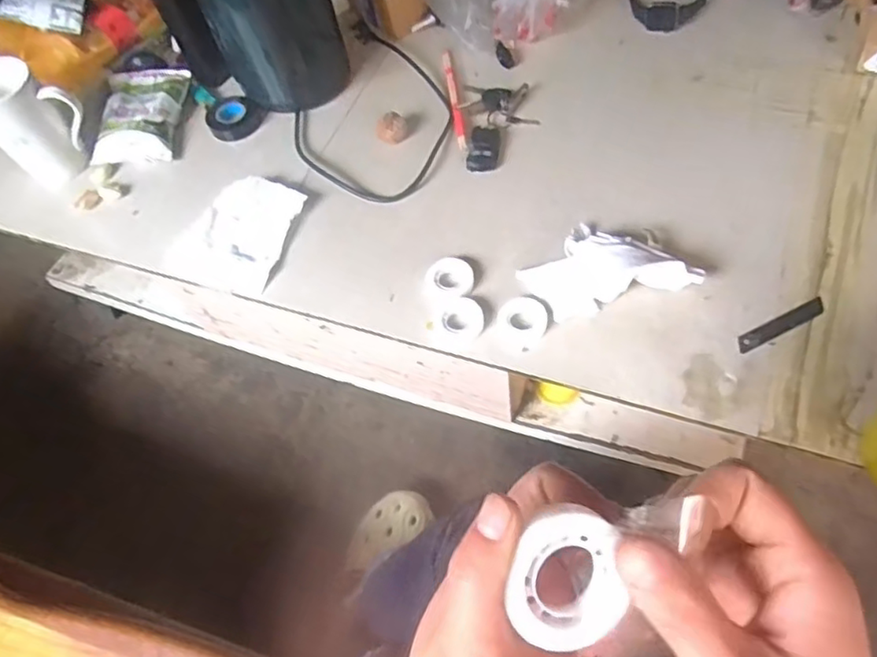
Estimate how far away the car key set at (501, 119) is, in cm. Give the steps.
Endpoints: (493, 87), (493, 170)
Real size ≈ 9.9 cm
Size in the image = 170 - 87 = 83 px
Focal length ≈ 630 px
Depth = focal length * real size / size in the image = 630 * 9.9 / 83 = 75.1 cm
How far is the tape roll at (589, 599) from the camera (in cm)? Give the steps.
Endpoints: (567, 503), (567, 652)
Real size ≈ 5.4 cm
Size in the image = 652 - 503 = 149 px
Depth = focal length * real size / size in the image = 630 * 5.4 / 149 = 22.8 cm
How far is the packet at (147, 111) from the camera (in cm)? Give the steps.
Endpoints: (91, 164), (189, 73)
Real size ≈ 16.8 cm
Size in the image = sqrt((189 - 91)^2 + (164 - 73)^2) = 134 px
Depth = focal length * real size / size in the image = 630 * 16.8 / 134 = 79.0 cm
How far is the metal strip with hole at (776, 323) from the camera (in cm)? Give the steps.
Endpoints: (738, 346), (823, 303)
Real size ≈ 9.0 cm
Size in the image = sqrt((823 - 738)^2 + (346 - 303)^2) = 95 px
Depth = focal length * real size / size in the image = 630 * 9.0 / 95 = 59.7 cm
